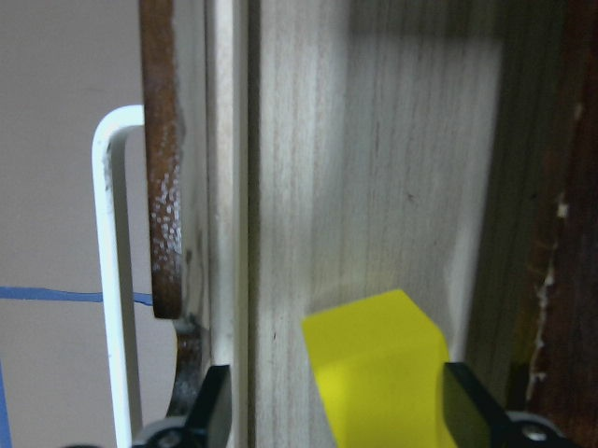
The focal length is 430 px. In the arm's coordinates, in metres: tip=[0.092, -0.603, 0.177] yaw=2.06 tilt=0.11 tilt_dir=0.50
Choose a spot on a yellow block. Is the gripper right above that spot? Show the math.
Yellow block: at (374, 365)
Where the gripper would land: (332, 364)
Gap right in the picture ≈ 0.016 m
Gap up in the picture ≈ 0.000 m
Picture right, in the arm's axes = (cos(yaw), sin(yaw)) = (cos(2.06), sin(2.06)) = (-0.470, 0.883)
Picture up, in the arm's axes = (-sin(yaw), cos(yaw)) = (-0.883, -0.470)
Move = gap right × picture right + gap up × picture up = 0.016 × (-0.470, 0.883) + 0.000 × (-0.883, -0.470) = (-0.008, 0.014) m
New position = tip + move = (0.092, -0.603) + (-0.008, 0.014) = (0.084, -0.589) m
Length of the move = √((-0.008)² + 0.014²) = 0.016 m
Lined up (within 0.02 m)? 0.016 < 0.02, so yes
